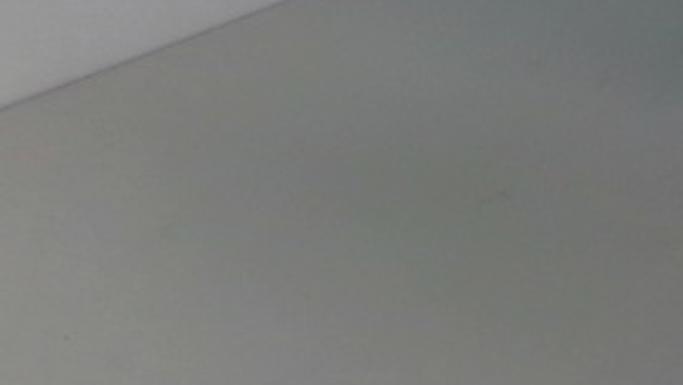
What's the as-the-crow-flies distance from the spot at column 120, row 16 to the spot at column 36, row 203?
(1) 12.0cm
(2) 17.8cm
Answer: 1
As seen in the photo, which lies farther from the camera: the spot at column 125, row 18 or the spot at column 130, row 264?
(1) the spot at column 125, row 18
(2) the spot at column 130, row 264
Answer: 1
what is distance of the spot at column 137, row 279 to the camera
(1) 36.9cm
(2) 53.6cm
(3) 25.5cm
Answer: 2
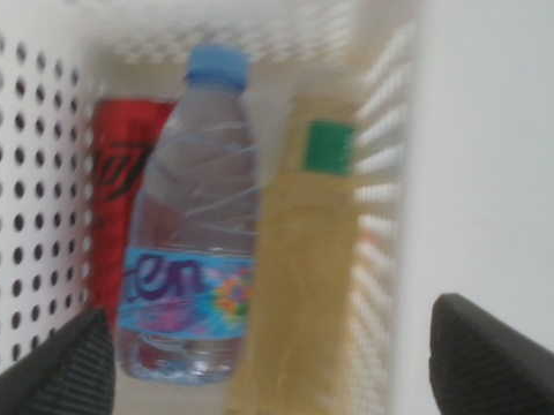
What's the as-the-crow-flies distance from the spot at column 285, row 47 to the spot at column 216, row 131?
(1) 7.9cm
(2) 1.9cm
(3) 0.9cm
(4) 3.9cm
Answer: 1
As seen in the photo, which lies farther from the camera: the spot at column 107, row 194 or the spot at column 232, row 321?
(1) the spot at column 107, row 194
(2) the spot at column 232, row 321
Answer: 1
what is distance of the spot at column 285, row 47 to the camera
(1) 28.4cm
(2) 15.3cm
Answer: 1
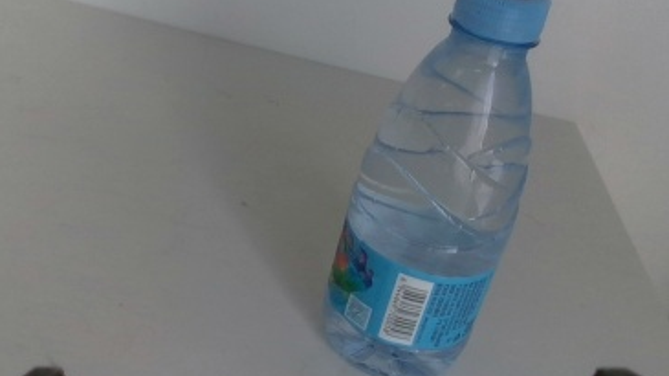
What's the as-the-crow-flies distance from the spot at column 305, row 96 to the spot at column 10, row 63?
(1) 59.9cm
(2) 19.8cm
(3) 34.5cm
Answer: 2
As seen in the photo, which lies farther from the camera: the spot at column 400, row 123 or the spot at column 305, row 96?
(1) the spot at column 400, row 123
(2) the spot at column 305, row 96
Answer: 2
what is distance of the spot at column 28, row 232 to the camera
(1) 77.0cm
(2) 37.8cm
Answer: 2
